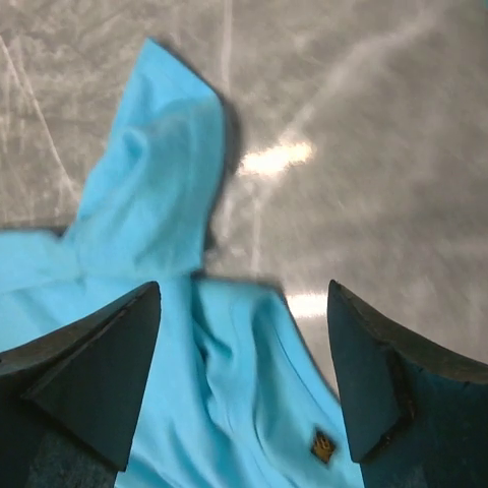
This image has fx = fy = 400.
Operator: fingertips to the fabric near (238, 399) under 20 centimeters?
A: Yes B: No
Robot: A
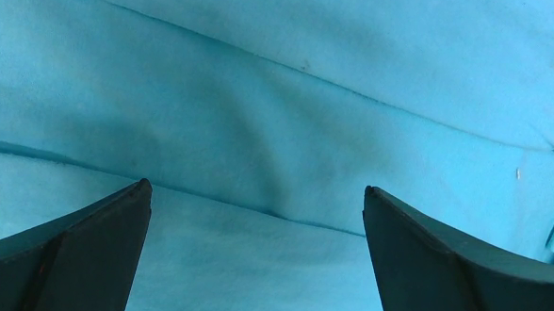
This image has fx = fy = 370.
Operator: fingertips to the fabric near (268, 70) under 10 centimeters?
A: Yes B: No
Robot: A
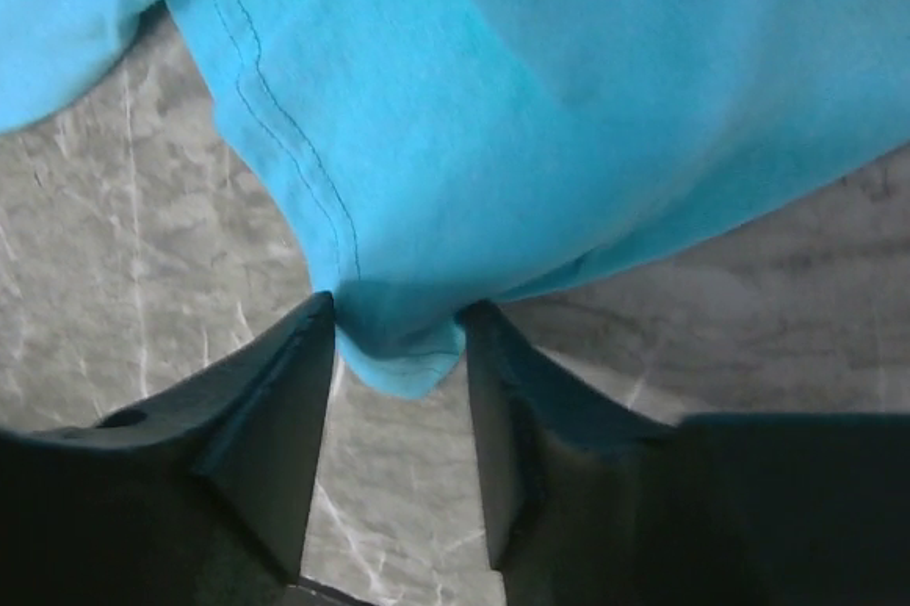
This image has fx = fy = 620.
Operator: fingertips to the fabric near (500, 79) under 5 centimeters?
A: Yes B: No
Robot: B
